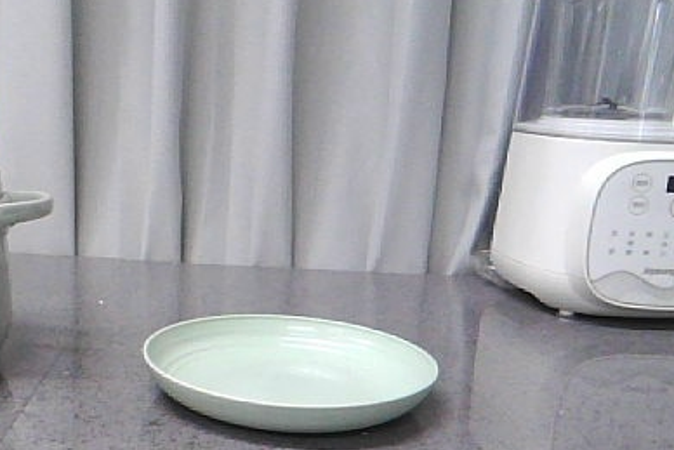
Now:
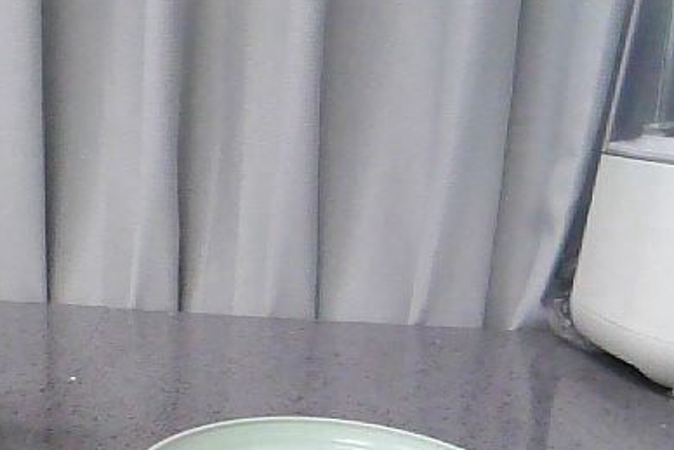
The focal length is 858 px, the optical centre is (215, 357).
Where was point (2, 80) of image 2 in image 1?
[40, 76]
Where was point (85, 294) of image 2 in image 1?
[106, 249]
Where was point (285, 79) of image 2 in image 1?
[265, 74]
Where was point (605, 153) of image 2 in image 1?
[514, 131]
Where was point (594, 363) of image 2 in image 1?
[507, 297]
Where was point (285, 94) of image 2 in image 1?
[265, 86]
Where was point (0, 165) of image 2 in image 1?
[38, 144]
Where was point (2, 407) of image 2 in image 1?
[51, 318]
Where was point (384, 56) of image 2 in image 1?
[344, 55]
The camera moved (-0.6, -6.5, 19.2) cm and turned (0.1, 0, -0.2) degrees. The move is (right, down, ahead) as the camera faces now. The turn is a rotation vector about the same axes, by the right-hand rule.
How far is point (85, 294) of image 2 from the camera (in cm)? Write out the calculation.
In image 1: (106, 249)
Lens distortion: small
Without the rotation = (106, 249) rotated by (-0.1, 0, 0.2) degrees = (106, 250)
Shift in y = 250 - 294 = -44 px
Pixels from centre = 250 - 357 = -107 px
Depth = (focal length * move down - pixels from centre * move ahead) / shift = (858 * (-6.5) - (-107) * 19.2) / (-44) = (-5577 - (-2054.4)) / (-44) = -3522.6 / (-44) = 80.1 cm
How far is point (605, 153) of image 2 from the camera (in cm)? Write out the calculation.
In image 1: (514, 131)
Lens distortion: small
Without the rotation = (514, 131) rotated by (-0.1, 0, 0.2) degrees = (515, 134)
Shift in x = 515 - 605 = -90 px
Pixels from centre = 515 - 215 = 300 px
Depth = (focal length * move right - pixels from centre * move ahead) / shift = (858 * (-0.6) - 300 * 19.2) / (-90) = (-514.8 - 5760) / (-90) = -6274.8 / (-90) = 69.7 cm
